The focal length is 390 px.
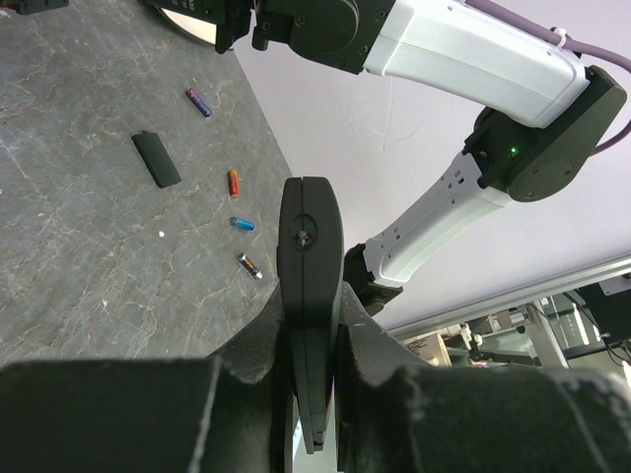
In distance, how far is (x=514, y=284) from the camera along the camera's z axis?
0.83 metres

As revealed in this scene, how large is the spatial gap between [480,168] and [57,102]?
15.09 inches

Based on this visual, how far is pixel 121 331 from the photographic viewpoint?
28.4 centimetres

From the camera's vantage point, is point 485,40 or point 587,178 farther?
point 587,178

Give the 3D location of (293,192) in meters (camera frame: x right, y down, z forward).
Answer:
(-0.006, -0.010, 0.084)

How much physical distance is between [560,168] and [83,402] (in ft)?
1.33

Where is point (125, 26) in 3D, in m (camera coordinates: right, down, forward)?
(-0.224, -0.242, 0.437)

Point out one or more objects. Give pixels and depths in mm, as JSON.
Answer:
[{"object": "desk", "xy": [69, 246], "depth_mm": 270}, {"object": "remote control", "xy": [309, 236], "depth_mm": 80}]

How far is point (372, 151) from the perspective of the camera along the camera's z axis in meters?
0.80

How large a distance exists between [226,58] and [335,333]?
72.2 centimetres

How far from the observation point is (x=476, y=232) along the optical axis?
0.80m

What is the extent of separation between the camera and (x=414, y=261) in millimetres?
479

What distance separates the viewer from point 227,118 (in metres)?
0.60

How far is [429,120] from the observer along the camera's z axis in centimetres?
76.8

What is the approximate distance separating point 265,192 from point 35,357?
44.1 centimetres

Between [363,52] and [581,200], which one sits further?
[581,200]

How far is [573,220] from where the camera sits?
77.6cm

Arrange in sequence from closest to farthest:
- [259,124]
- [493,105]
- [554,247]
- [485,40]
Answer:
[485,40], [493,105], [259,124], [554,247]
